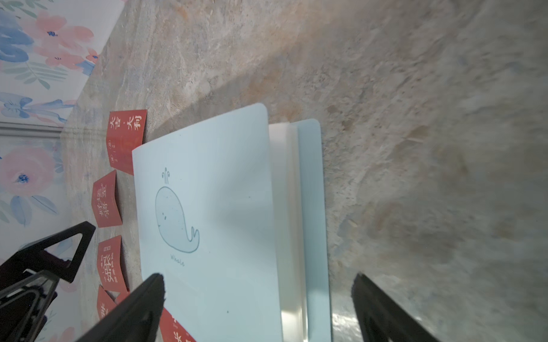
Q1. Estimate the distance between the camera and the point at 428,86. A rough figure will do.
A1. 11 cm.

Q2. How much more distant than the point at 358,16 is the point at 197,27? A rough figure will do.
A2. 8 cm.

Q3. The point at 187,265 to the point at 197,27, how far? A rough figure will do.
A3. 21 cm.

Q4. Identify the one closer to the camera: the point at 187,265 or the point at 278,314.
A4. The point at 278,314.

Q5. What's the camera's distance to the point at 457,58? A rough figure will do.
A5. 10 cm.

